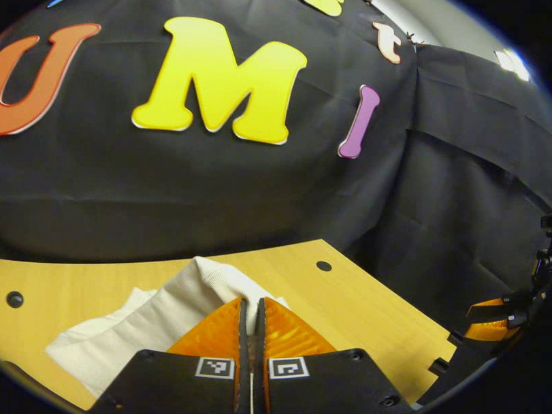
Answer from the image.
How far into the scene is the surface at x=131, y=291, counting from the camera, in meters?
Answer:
0.342 meters.
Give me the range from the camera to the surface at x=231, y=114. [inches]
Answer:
15.8 inches.
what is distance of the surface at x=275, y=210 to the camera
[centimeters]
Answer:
60.6 centimeters.
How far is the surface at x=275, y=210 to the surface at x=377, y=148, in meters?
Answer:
0.500 meters.
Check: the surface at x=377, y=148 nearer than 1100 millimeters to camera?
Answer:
Yes.
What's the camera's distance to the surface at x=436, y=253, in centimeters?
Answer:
77.6 centimeters.
